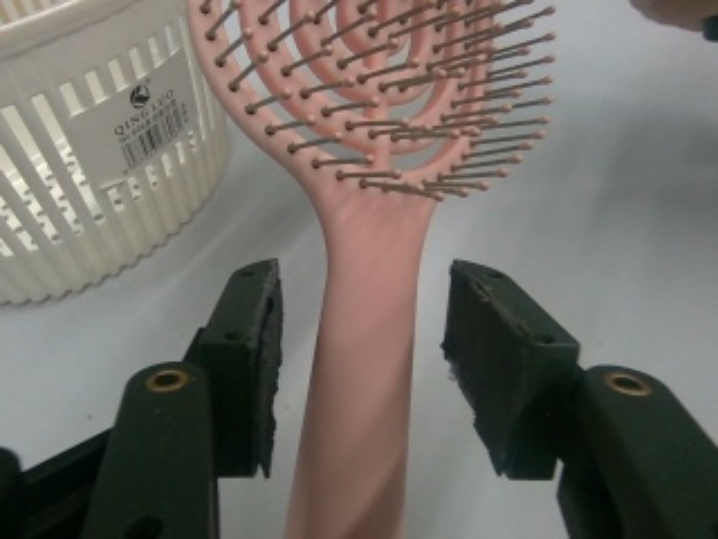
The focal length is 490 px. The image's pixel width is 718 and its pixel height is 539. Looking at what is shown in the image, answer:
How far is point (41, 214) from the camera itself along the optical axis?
176 millimetres

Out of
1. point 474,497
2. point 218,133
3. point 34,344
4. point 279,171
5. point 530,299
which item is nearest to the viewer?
point 530,299

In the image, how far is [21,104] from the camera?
0.406ft

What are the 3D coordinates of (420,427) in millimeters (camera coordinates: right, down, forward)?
(20, 53, 165)

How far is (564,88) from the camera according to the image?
294 millimetres

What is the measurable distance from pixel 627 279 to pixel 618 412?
16.5 cm

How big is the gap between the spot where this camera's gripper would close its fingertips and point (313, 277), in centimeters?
8.9

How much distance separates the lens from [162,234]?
196 millimetres

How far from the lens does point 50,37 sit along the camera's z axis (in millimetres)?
119

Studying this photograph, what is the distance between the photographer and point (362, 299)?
0.09 meters

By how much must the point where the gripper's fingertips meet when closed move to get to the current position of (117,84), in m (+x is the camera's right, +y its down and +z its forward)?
(-0.075, -0.064, 0.029)

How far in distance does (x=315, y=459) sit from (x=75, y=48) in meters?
0.12

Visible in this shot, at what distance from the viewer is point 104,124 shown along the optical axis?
146mm

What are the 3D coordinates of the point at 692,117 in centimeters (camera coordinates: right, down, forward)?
(18.2, -8.3, 28.0)

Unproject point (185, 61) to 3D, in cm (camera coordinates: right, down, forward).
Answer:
(-6.1, -7.3, 16.6)

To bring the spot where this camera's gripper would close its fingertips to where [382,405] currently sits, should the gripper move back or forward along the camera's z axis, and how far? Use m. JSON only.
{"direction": "back", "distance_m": 0.024}

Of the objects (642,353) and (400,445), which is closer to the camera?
(400,445)

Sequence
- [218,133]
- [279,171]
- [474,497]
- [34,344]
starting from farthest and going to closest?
[279,171], [218,133], [34,344], [474,497]

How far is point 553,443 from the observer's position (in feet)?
0.25

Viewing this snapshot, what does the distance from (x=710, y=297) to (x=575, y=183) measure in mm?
75

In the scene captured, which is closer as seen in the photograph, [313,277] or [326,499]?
[326,499]

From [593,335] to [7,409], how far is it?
0.702 feet

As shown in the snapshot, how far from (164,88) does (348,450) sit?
0.13 meters

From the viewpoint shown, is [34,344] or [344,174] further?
[34,344]

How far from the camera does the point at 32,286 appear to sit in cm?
17.2

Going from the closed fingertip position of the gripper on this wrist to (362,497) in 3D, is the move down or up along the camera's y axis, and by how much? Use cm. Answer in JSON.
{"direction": "down", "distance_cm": 3.4}

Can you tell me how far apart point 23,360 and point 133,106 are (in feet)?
0.33
